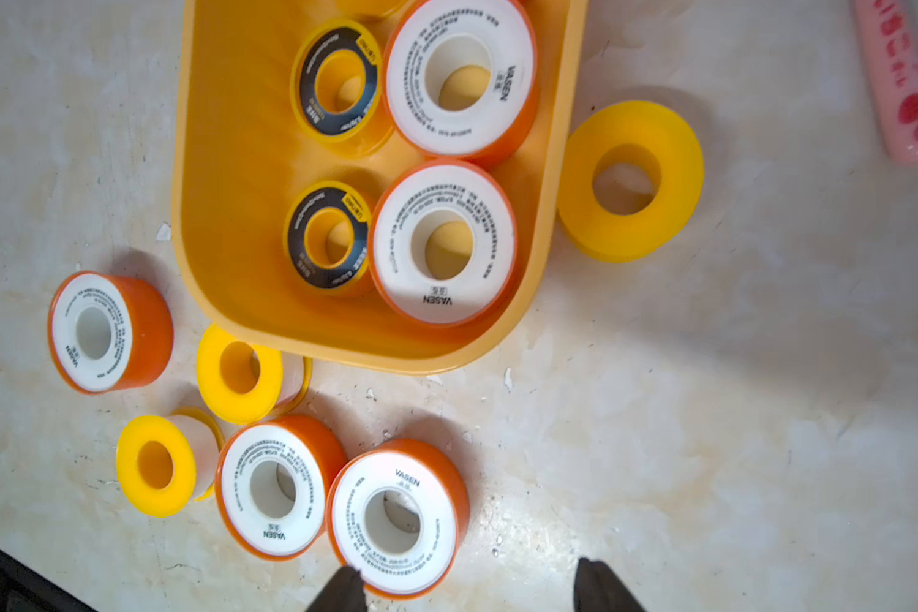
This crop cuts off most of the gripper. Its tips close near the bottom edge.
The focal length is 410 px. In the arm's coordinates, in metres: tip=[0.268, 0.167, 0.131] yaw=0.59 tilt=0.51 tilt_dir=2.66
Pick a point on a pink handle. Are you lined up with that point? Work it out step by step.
Pink handle: pixel (898, 81)
Going straight down, the gripper lands at: (535, 455)
Offset right in the image ≈ 0.141 m
Offset up in the image ≈ 0.149 m
Image right, in the arm's axes = (cos(yaw), sin(yaw)) = (cos(0.59), sin(0.59)) = (0.831, 0.556)
Image up, in the arm's axes = (-sin(yaw), cos(yaw)) = (-0.556, 0.831)
Move = offset right × image right + offset up × image up = 0.141 × (0.831, 0.556) + 0.149 × (-0.556, 0.831) = (0.034, 0.202) m
New position = tip + move = (0.268, 0.167) + (0.034, 0.202) = (0.302, 0.369) m
Distance to move = √(0.034² + 0.202²) = 0.205 m
Lined up (within 0.02 m)? 0.205 ≥ 0.02, so no
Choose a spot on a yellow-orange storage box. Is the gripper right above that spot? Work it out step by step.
Yellow-orange storage box: pixel (226, 157)
Going straight down, the gripper lands at: (535, 455)
Offset right in the image ≈ -0.146 m
Offset up in the image ≈ 0.138 m
Image right, in the arm's axes = (cos(yaw), sin(yaw)) = (cos(0.59), sin(0.59)) = (0.831, 0.556)
Image up, in the arm's axes = (-sin(yaw), cos(yaw)) = (-0.556, 0.831)
Move = offset right × image right + offset up × image up = -0.146 × (0.831, 0.556) + 0.138 × (-0.556, 0.831) = (-0.198, 0.034) m
New position = tip + move = (0.268, 0.167) + (-0.198, 0.034) = (0.070, 0.201) m
Distance to move = √((-0.198)² + 0.034²) = 0.201 m
Lined up (within 0.02 m)? 0.201 ≥ 0.02, so no
